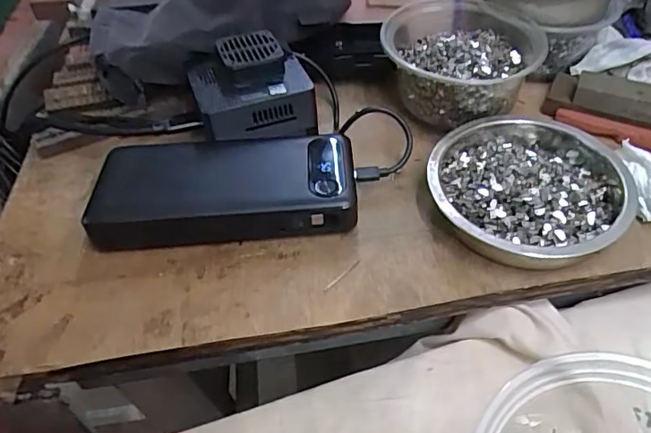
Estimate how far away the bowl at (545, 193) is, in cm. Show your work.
Edge pixels: (426, 190), (638, 190)
Real size ≈ 13.4 cm
Size in pixels = 638 - 426 = 212 px
Focal length ≈ 540 px
Distance = focal length · real size / size in pixels = 540 · 13.4 / 212 = 34.1 cm
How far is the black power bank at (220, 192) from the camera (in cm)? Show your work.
Edge pixels: (88, 199), (356, 185)
Real size ≈ 16.9 cm
Size in pixels = √((356 - 88)² + (199 - 185)²) = 268 px
Distance = focal length · real size / size in pixels = 540 · 16.9 / 268 = 34.1 cm
